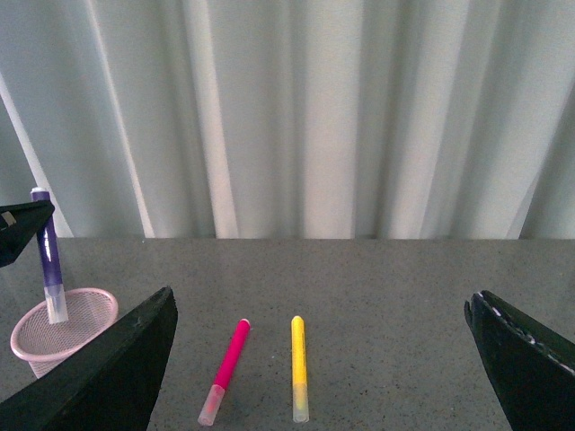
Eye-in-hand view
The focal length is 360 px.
- Which of the pink pen at <222, 379> or the purple pen at <57, 307> would a right-to-left scan of the image pass over first?
- the pink pen
- If the image were rotated by 180 degrees, would the purple pen at <57, 307> lie to the left or right of the pink pen at <222, 379>?
- right
